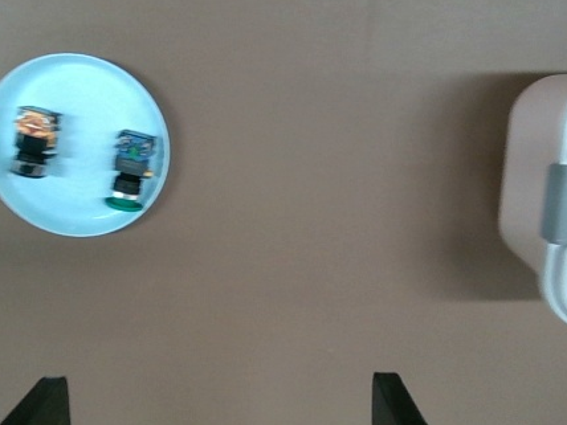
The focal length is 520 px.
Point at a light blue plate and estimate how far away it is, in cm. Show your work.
Pixel: (98, 99)
Opposite edges: (74, 54), (74, 236)
Span in the image = 236 - 54 = 182 px
True span ≈ 18.3 cm
Distance from the camera = focal length × true span / span in the image = 520 × 18.3 / 182 = 52.3 cm
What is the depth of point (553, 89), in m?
0.449
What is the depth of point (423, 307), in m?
0.583
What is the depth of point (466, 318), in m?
0.588
